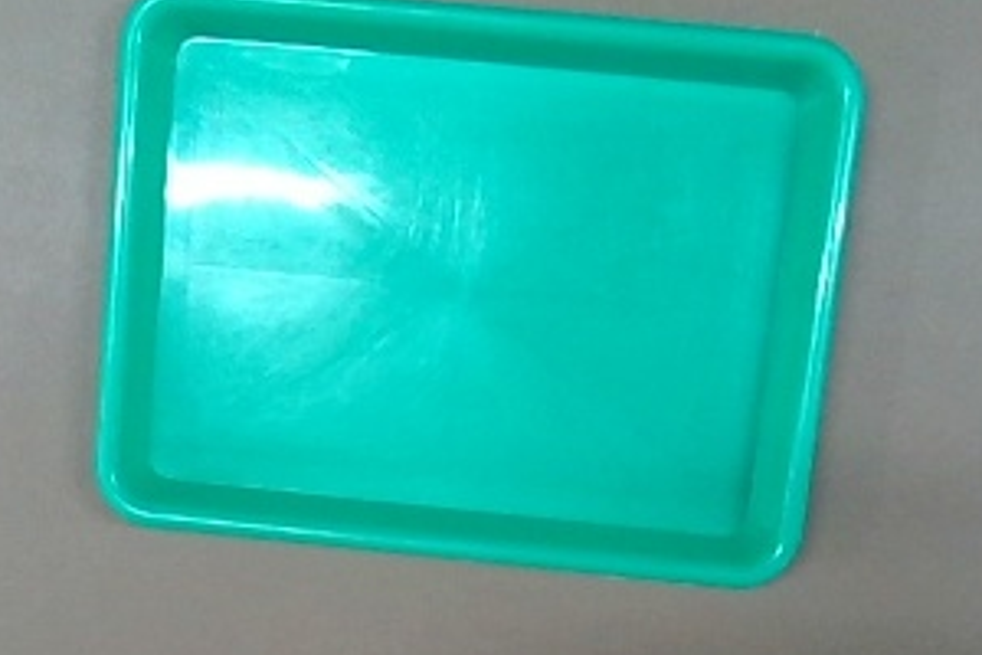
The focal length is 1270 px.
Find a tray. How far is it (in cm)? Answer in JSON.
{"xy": [472, 276], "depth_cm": 61.0}
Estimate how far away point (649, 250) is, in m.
0.604
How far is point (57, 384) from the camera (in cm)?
62.8
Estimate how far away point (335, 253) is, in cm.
61.1
